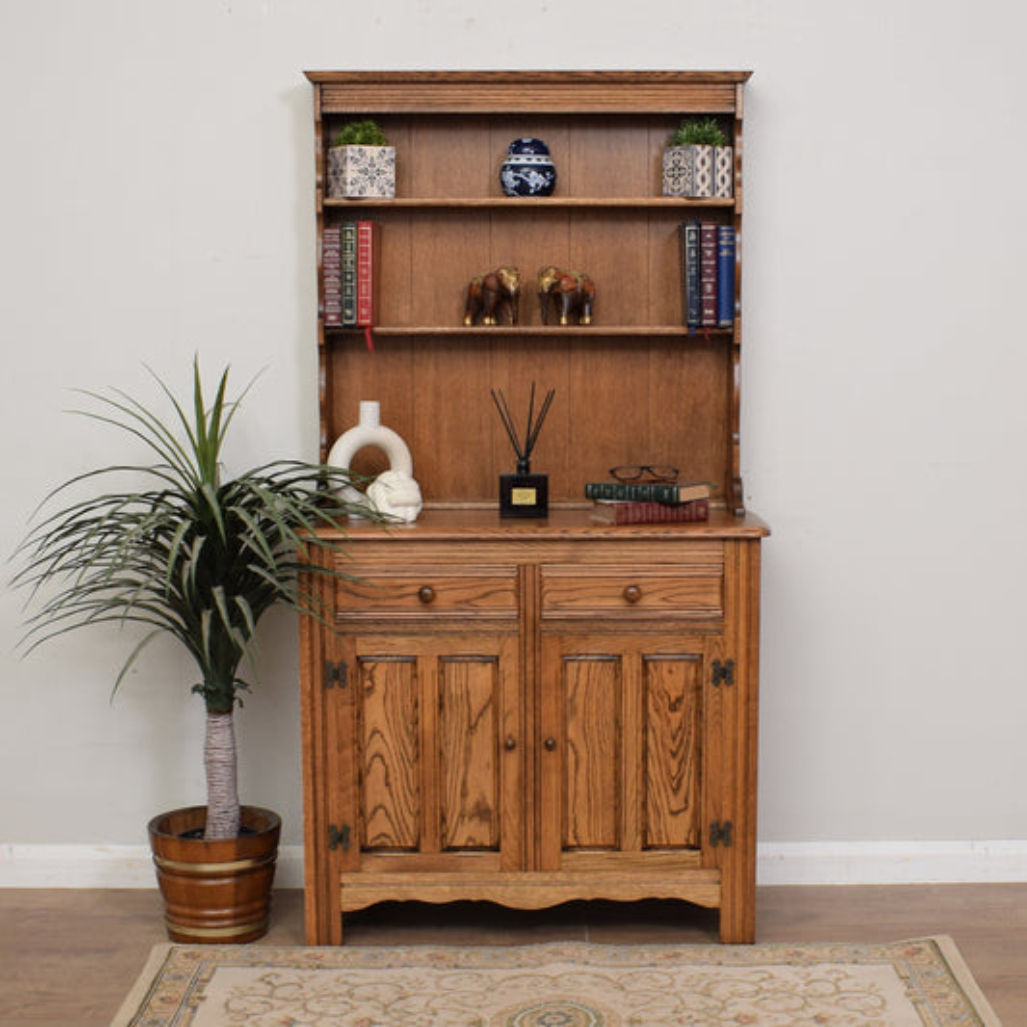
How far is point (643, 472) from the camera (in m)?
3.645
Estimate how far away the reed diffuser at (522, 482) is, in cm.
340.2
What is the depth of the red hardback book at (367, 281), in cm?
344.7
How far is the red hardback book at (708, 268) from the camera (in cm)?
344.9
